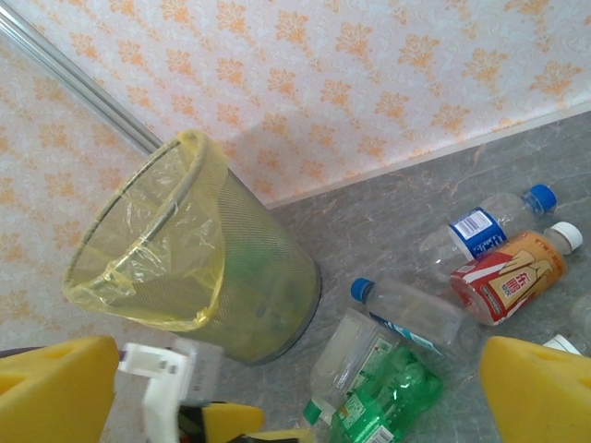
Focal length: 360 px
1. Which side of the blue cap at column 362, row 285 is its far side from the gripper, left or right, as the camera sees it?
right
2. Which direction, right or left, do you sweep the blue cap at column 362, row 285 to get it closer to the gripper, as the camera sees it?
left
